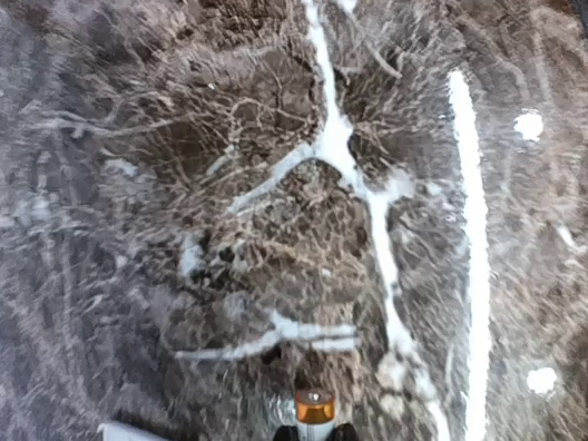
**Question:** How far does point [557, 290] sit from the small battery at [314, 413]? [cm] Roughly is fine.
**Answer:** The small battery at [314, 413] and point [557, 290] sit about 10 cm from each other.

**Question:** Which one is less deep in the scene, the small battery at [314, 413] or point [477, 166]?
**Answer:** Weighing the small battery at [314, 413] against point [477, 166] for camera distance, the nearer is the small battery at [314, 413].

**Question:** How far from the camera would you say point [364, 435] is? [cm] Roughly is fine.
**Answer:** Point [364, 435] appears at a camera distance of 13 cm.

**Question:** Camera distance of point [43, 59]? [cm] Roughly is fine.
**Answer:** The estimated depth of point [43, 59] from the camera is 15 cm.

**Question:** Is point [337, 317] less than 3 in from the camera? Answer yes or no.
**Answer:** No

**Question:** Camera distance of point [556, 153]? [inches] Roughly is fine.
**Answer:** From the lens, point [556, 153] is about 5 in away.

